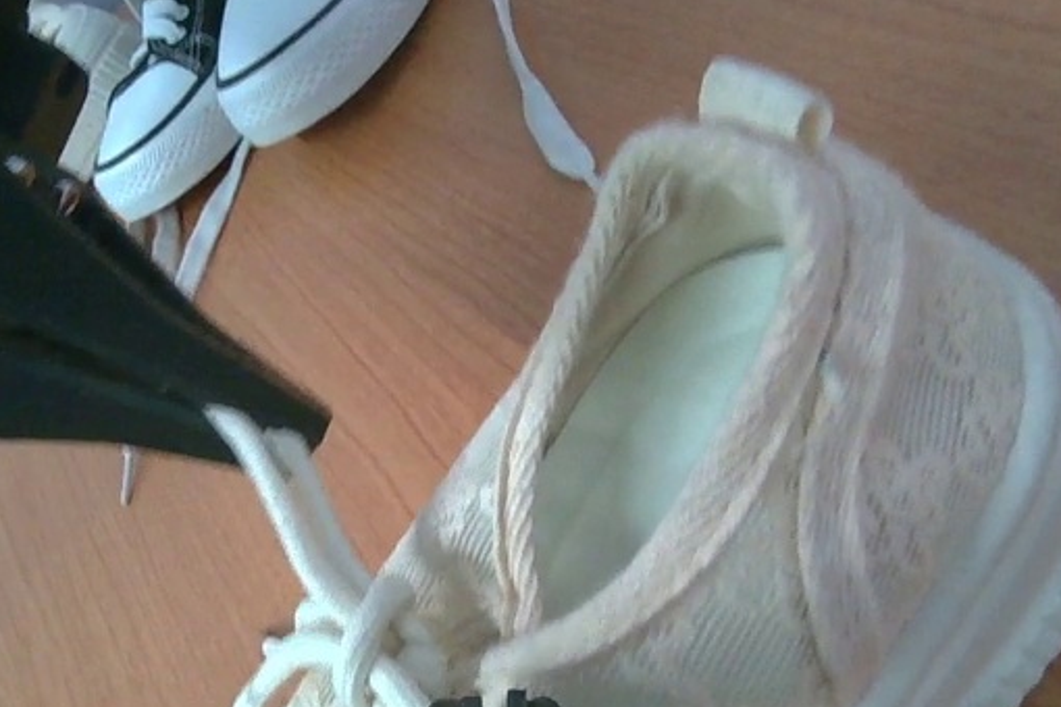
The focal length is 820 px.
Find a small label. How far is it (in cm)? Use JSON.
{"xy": [739, 90], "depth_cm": 8.8}
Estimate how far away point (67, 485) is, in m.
0.344
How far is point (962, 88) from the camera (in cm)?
17.0
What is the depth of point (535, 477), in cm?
11.9
